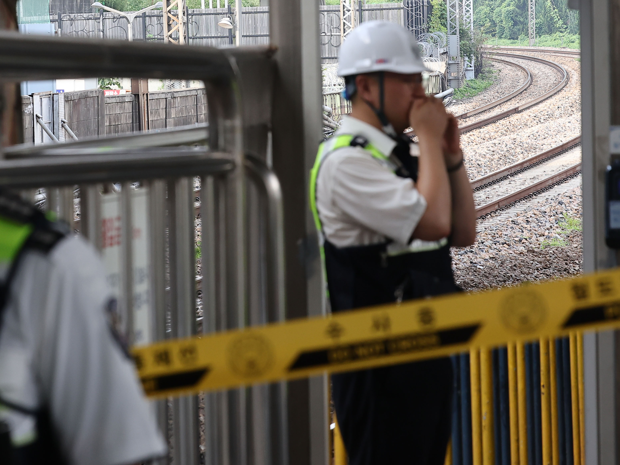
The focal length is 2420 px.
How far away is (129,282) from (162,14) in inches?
2508

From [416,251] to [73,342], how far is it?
444 cm

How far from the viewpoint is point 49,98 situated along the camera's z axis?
46.8 meters

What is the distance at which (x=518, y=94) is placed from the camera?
231 ft

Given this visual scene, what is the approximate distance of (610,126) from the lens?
827 cm

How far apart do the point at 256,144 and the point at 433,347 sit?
10.2 ft

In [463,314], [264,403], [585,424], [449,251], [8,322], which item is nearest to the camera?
[8,322]

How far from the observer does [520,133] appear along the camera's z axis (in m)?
56.3

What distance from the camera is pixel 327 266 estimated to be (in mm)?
7762

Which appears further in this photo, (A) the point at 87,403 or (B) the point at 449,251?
(B) the point at 449,251

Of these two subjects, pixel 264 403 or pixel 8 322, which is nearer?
pixel 8 322

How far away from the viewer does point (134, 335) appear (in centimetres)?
520

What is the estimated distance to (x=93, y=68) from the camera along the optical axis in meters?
4.90

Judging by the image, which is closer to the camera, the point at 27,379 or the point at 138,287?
the point at 27,379

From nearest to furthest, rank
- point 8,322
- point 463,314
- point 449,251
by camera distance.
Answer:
point 8,322
point 463,314
point 449,251

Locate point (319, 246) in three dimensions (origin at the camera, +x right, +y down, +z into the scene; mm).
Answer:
(33, 49, 8524)

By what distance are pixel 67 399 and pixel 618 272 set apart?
96.1 inches

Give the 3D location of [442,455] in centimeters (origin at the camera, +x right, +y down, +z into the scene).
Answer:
(41, 69, 743)

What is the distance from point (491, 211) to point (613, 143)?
30.8 m

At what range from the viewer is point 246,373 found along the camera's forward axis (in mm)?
4889

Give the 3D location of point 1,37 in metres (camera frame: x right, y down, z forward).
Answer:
(-0.56, -0.35, 4.36)

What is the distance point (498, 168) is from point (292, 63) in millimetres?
40301

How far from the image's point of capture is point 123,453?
10.4 ft
